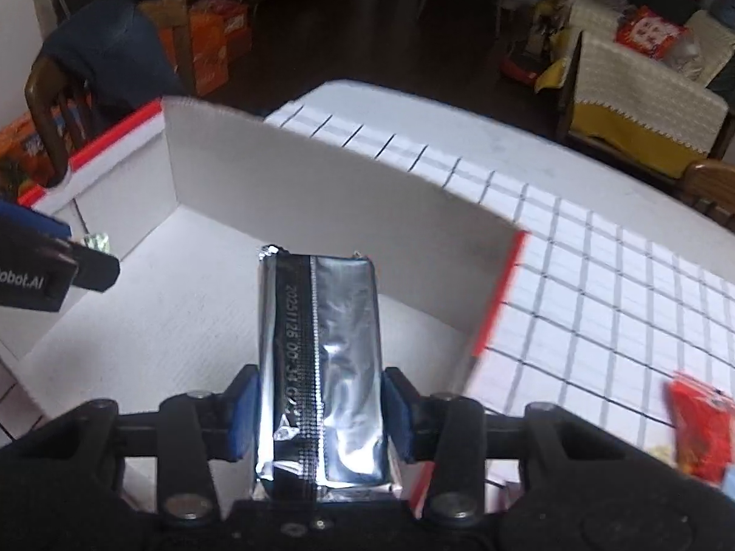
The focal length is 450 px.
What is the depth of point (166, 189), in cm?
36.5
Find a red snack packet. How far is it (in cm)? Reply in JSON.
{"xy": [695, 403], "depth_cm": 24.6}
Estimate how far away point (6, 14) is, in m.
1.17
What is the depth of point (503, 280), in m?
0.21
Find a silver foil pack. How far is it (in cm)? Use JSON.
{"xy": [321, 441], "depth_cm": 11.8}
